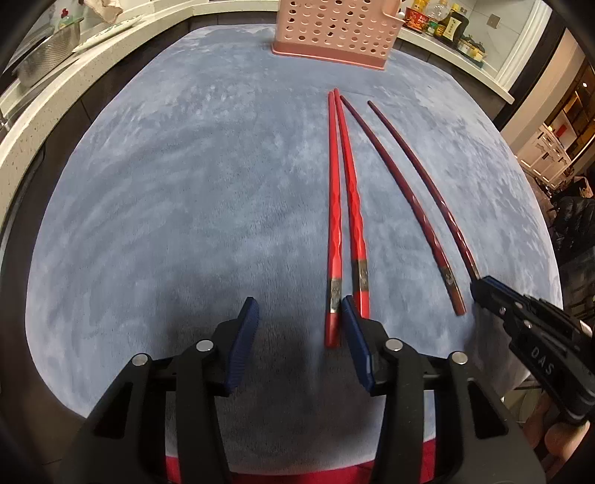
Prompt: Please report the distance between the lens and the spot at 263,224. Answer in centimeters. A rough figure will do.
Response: 14 cm

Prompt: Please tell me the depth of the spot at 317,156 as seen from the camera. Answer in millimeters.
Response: 169 mm

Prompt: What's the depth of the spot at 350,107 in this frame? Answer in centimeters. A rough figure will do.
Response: 21 cm

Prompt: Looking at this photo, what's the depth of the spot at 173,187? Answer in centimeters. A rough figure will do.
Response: 14 cm

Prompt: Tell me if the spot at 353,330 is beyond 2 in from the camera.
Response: yes

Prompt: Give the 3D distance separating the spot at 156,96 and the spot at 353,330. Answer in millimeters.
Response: 290 mm

